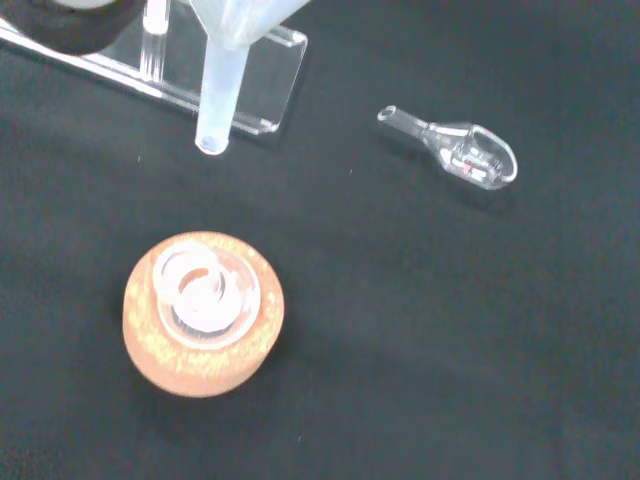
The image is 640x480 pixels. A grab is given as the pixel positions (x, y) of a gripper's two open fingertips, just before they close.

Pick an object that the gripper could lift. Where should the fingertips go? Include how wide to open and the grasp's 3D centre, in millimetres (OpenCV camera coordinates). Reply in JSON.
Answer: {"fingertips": [[118, 287], [281, 344]], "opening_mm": 90, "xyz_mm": [-64, 40, 322]}

